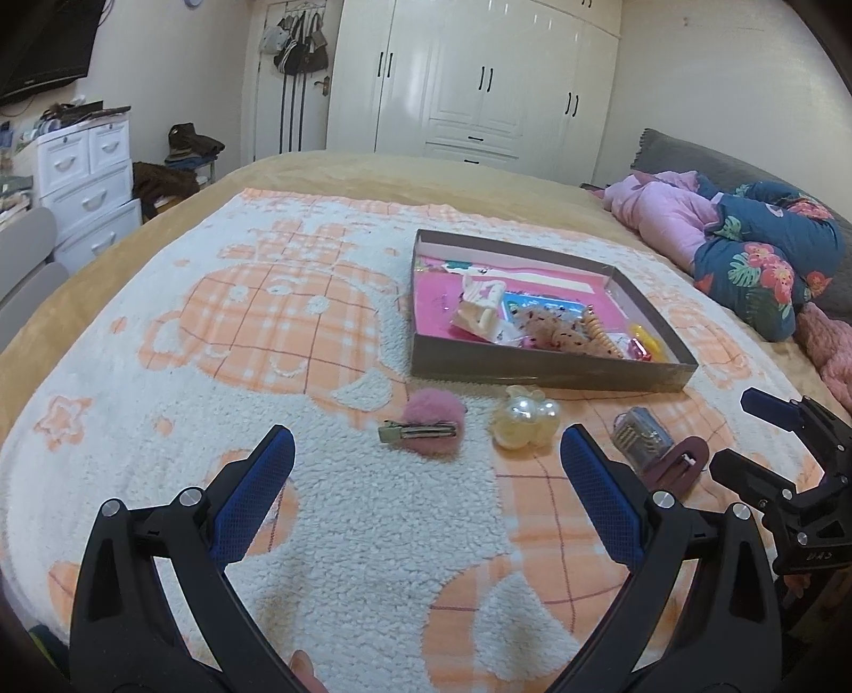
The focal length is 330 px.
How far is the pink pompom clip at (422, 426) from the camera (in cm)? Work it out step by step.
Real size ≈ 3.9 cm
Edge pixels: (414, 451), (435, 389)
Size in the image = √((435 − 414)² + (451 − 389)²) = 65 px
Depth = focal length × real size ÷ size in the image = 330 × 3.9 ÷ 65 = 19.8 cm
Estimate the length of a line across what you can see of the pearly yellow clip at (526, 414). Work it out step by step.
Real size ≈ 3.9 cm
Edge pixels: (519, 450), (532, 390)
Size in the image = √((532 − 519)² + (450 − 390)²) = 61 px
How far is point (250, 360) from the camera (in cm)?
22.9
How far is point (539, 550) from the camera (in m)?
0.143
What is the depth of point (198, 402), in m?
0.185
